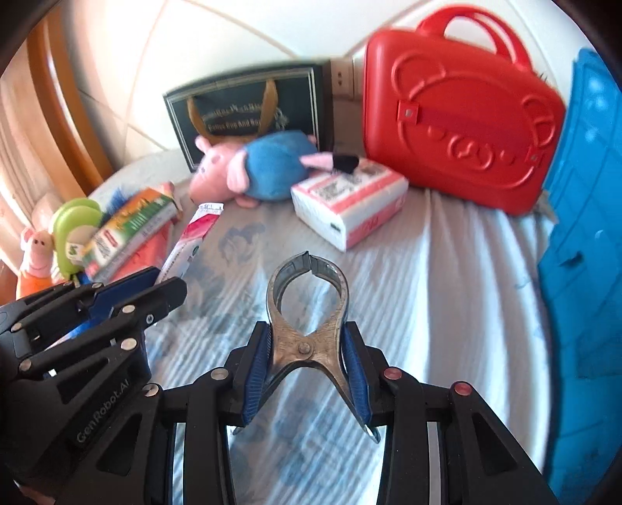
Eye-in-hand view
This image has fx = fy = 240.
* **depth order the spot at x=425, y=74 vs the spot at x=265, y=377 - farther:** The spot at x=425, y=74
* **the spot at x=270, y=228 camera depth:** 0.278m
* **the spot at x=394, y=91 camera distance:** 0.201m
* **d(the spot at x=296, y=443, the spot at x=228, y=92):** 0.412m
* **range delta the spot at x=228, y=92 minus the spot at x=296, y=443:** 0.122m
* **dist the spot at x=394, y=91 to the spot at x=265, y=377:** 0.284m
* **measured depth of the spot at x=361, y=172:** 0.251m
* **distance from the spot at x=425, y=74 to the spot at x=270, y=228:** 0.253m
